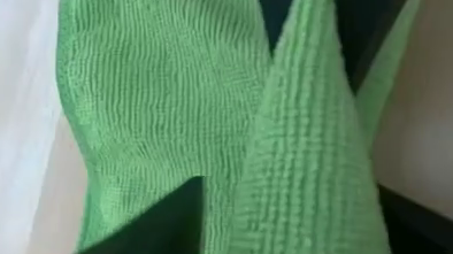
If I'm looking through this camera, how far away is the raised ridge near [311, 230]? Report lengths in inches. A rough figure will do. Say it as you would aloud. Three inches.
